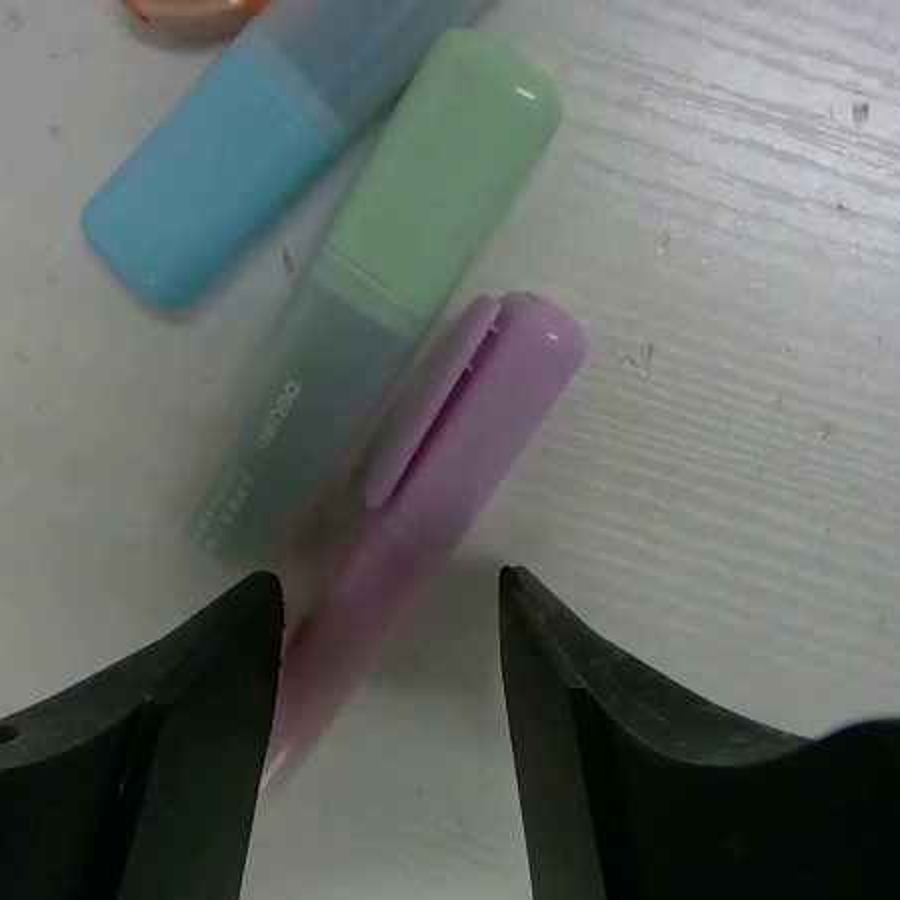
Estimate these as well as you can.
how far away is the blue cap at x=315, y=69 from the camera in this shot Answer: 12.9 centimetres.
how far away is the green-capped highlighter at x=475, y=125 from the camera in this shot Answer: 12.2 centimetres.
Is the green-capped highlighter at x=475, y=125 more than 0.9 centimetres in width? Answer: Yes.
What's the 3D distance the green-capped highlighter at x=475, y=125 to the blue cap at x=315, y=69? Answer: 2.9 centimetres.
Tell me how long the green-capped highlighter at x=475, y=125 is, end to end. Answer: 10.1 centimetres.
